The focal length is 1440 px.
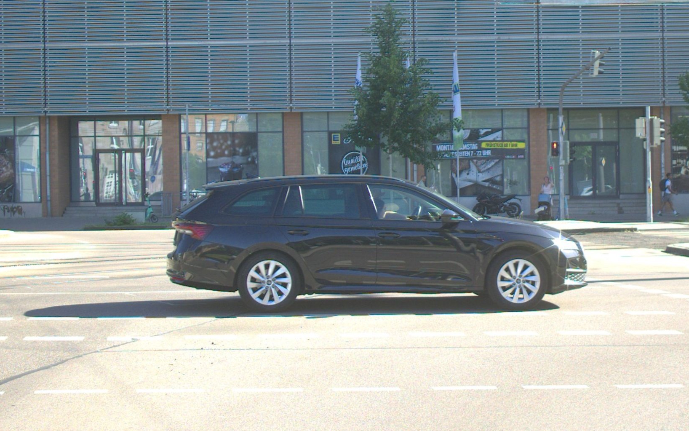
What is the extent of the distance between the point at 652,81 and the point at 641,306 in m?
47.1

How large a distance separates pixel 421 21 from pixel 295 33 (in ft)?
32.1

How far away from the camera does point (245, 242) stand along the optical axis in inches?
599

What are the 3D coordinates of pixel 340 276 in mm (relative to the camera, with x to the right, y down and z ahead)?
(-42, 645, 15330)

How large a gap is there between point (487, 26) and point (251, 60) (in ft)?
33.8

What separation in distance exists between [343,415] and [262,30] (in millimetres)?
54162

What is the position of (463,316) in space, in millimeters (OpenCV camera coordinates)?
(1249, 1047, 15133)

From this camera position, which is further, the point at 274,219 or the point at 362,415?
the point at 274,219

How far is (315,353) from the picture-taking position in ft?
40.1

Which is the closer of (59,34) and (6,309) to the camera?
(6,309)

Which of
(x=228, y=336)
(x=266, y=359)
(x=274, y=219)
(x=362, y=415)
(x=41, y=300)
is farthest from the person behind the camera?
(x=41, y=300)

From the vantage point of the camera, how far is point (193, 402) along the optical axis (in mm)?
9792

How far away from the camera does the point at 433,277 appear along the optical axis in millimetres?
15386

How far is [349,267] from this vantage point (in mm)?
15347

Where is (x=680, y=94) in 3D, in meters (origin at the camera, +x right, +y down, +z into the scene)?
(14.42, -5.16, 61.76)

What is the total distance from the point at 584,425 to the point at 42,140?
5709cm

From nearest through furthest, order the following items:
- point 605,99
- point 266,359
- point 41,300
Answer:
point 266,359 → point 41,300 → point 605,99

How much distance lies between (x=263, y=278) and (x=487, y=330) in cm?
272

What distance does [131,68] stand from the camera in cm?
6295

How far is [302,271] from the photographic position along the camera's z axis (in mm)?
15332

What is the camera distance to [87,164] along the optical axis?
6576 cm

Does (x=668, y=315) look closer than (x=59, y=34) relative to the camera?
Yes

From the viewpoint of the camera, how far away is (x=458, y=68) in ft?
204
